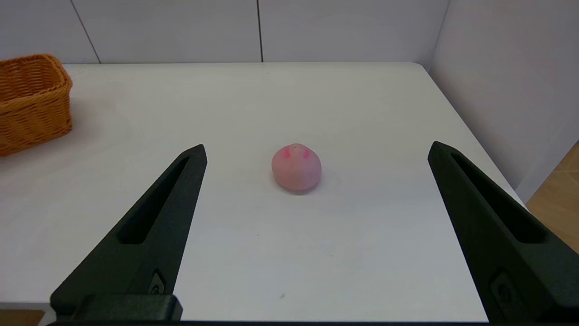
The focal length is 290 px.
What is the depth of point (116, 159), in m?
0.42
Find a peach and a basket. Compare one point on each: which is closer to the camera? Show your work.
Peach: at (296, 166), depth ≈ 33.4 cm
Basket: at (32, 99), depth ≈ 41.0 cm
Comparison: 33.4 < 41.0
Closer to the camera: peach
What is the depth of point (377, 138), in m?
0.45
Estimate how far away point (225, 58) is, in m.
0.68
